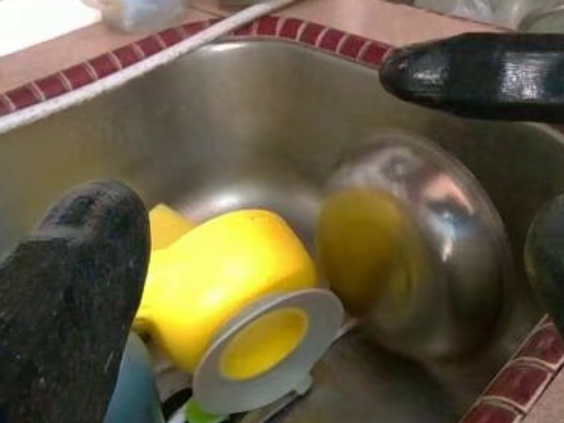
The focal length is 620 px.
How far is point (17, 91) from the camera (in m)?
0.388
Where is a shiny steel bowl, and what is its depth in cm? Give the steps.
Location: (414, 245)
Opposite edges: (342, 165), (489, 331)
Span in pixels = sqrt((489 - 342)^2 + (331 - 165)^2) = 222 px
Physical span: about 11.6 cm
Depth = focal length * physical span / span in pixels = 620 * 11.6 / 222 = 32.4 cm
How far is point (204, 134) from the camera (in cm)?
47.5
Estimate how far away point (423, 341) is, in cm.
33.8
